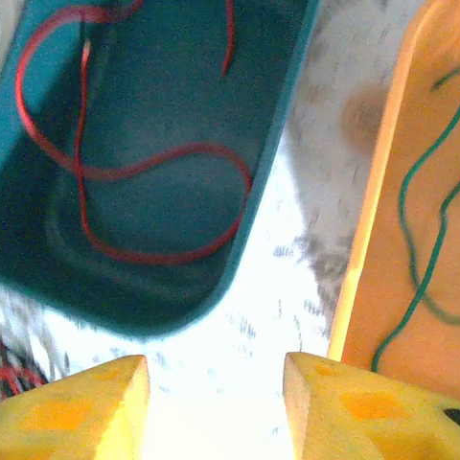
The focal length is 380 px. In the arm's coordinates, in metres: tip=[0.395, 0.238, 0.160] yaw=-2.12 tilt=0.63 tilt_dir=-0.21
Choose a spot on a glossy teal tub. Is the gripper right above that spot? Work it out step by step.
Glossy teal tub: at (161, 95)
Where the gripper would land: (267, 320)
Offset right in the image ≈ -0.067 m
Offset up in the image ≈ 0.151 m
Image right, in the arm's axes = (cos(yaw), sin(yaw)) = (cos(-2.12), sin(-2.12)) = (-0.522, -0.853)
Image up, in the arm's axes = (-sin(yaw), cos(yaw)) = (0.853, -0.522)
Move = offset right × image right + offset up × image up = -0.067 × (-0.522, -0.853) + 0.151 × (0.853, -0.522) = (0.164, -0.022) m
New position = tip + move = (0.395, 0.238) + (0.164, -0.022) = (0.559, 0.216) m
Length of the move = √(0.164² + (-0.022)²) = 0.165 m
Lined up (within 0.02 m)? 0.165 ≥ 0.02, so no
